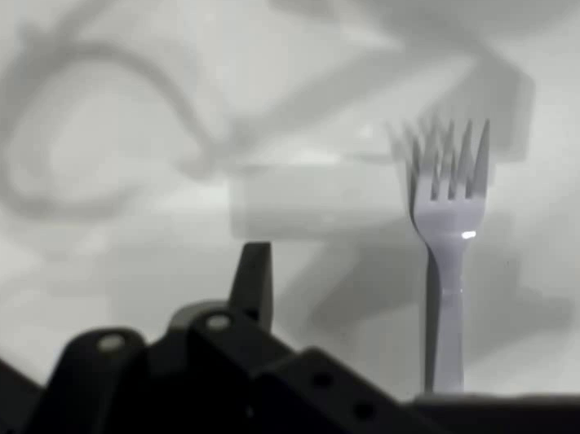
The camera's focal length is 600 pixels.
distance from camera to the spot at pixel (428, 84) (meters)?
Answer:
0.201 meters
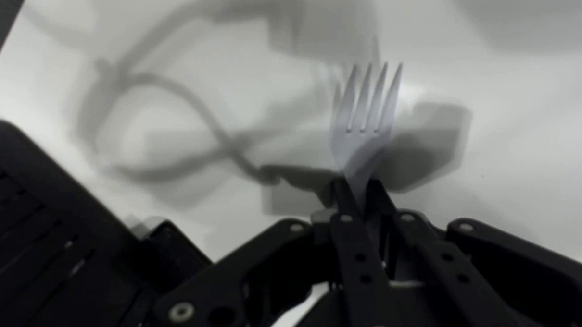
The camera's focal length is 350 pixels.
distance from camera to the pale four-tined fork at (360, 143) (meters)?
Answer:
0.165 meters
